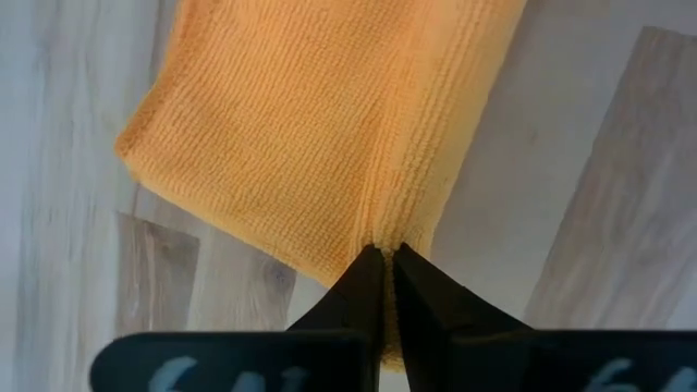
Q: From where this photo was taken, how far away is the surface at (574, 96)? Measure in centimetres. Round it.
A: 11
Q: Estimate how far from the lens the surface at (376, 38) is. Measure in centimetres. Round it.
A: 11
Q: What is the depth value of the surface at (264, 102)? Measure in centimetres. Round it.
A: 12
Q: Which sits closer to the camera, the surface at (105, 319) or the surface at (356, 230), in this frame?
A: surface at (356, 230)
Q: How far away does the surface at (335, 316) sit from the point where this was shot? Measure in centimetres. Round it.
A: 6
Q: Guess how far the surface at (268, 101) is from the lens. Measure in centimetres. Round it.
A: 12
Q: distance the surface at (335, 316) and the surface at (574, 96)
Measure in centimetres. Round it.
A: 10
